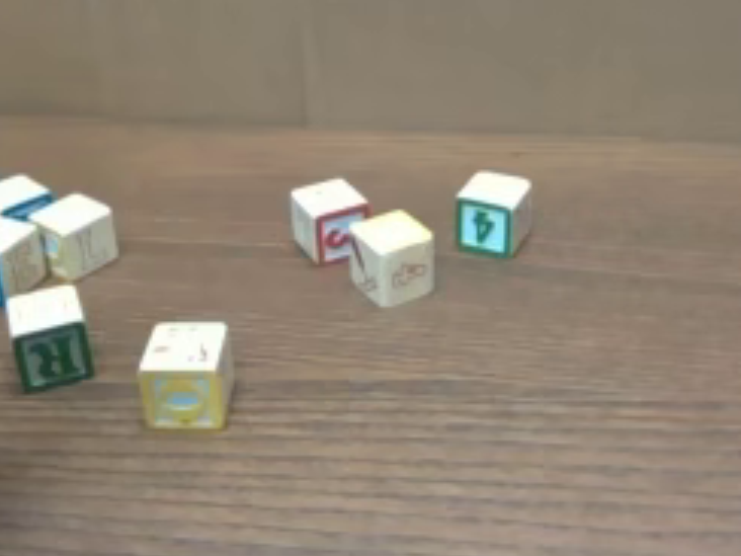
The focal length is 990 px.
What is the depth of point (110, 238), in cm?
49.9
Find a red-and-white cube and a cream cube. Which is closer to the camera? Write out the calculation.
Red-and-white cube: at (326, 205), depth ≈ 48.2 cm
Cream cube: at (189, 360), depth ≈ 37.5 cm
Depths: 37.5 < 48.2
Answer: cream cube
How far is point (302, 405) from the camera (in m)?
0.395
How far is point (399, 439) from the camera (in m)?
0.374
